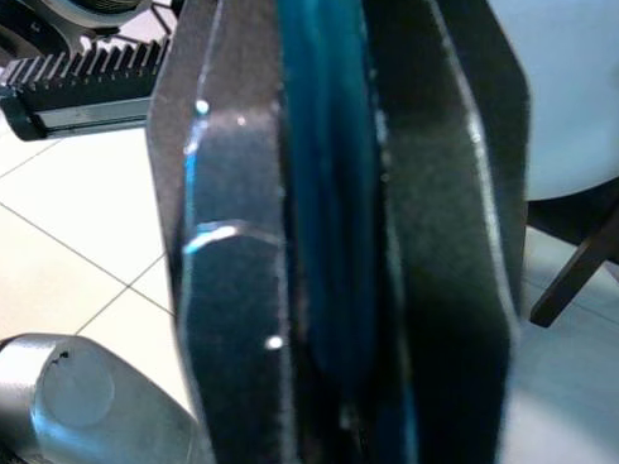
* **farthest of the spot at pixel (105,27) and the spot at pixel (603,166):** The spot at pixel (603,166)
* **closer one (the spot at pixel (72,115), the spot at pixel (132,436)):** The spot at pixel (72,115)
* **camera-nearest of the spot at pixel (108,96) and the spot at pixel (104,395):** The spot at pixel (108,96)
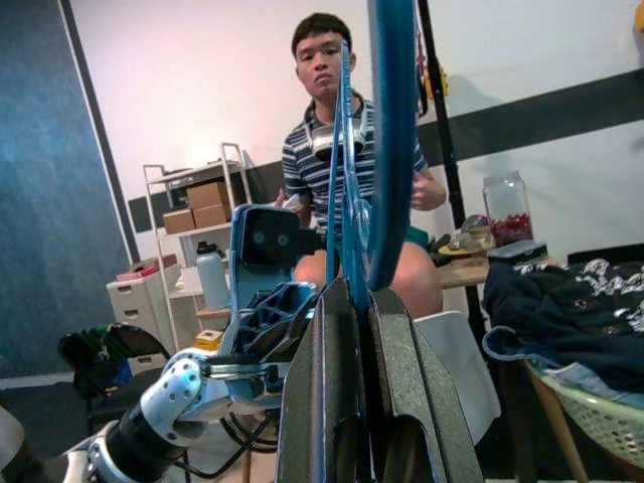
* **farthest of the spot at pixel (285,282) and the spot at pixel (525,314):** The spot at pixel (525,314)
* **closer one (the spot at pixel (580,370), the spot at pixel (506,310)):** The spot at pixel (580,370)
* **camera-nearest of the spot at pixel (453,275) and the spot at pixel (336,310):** The spot at pixel (336,310)
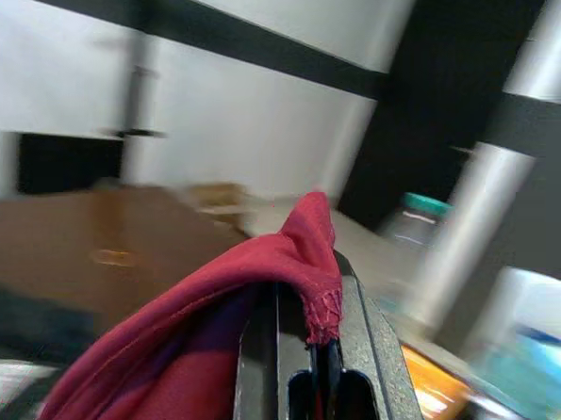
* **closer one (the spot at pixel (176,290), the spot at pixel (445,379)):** The spot at pixel (176,290)
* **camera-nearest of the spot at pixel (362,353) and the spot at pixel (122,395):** The spot at pixel (362,353)
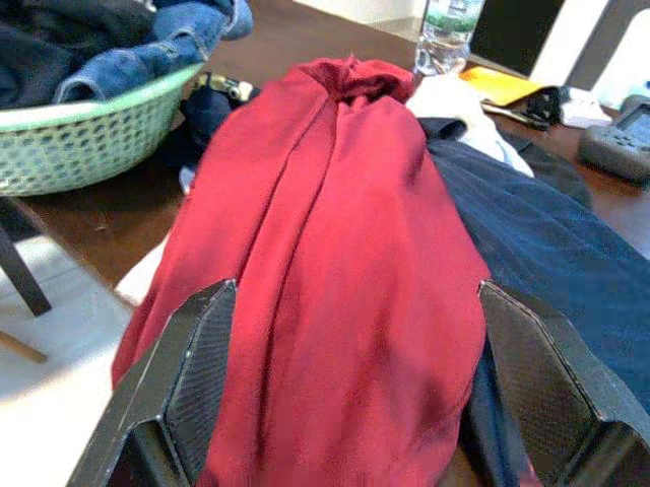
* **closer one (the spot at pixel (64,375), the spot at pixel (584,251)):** The spot at pixel (584,251)
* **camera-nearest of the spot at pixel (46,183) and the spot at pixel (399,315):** The spot at pixel (399,315)
